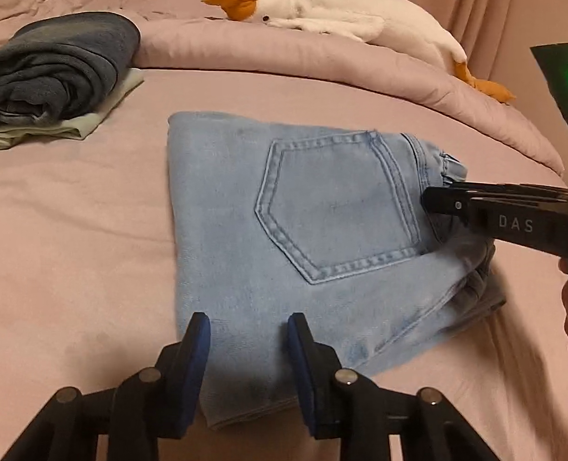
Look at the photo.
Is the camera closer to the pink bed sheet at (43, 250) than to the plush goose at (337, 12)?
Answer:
Yes
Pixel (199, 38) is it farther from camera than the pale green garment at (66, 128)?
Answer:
Yes
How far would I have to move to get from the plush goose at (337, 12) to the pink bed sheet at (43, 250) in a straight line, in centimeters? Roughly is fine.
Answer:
Approx. 74 cm
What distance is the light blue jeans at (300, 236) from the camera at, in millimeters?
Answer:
Approx. 159 mm
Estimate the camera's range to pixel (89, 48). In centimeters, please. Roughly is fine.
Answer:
Approx. 20 cm
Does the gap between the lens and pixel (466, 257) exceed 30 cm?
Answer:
No
